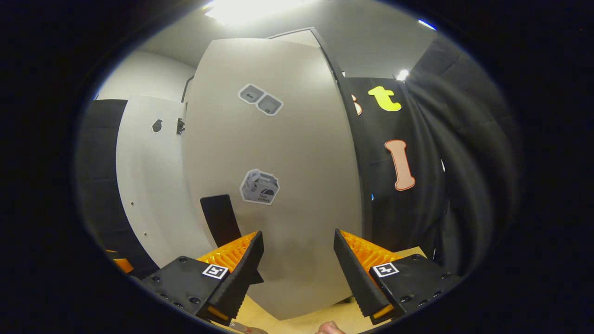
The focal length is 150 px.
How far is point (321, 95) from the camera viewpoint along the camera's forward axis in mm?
231

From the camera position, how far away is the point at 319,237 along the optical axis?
0.794 feet

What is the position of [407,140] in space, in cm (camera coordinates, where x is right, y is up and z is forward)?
(62.2, 19.1, 65.7)

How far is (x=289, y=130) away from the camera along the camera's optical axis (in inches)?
9.24

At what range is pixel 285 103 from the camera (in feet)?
0.768

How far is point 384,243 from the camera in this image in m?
0.612

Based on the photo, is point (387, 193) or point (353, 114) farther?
point (387, 193)

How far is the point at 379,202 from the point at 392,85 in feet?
3.198

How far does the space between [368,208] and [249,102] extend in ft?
0.992

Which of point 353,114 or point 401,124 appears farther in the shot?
point 401,124

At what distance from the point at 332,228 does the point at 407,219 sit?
2.183 ft

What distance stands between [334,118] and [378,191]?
562mm

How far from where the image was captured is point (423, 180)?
0.599 m

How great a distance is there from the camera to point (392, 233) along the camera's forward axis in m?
0.607

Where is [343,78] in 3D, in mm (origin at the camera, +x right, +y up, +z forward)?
(87, 201, 225)

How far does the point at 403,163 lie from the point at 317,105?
26.05 inches

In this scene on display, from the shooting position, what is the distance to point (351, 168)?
9.06 inches

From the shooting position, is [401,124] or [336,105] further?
[401,124]

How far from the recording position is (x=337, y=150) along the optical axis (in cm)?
23.1

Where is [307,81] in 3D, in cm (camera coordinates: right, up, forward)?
(1.9, 19.1, 23.2)

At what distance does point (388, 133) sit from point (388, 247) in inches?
28.14
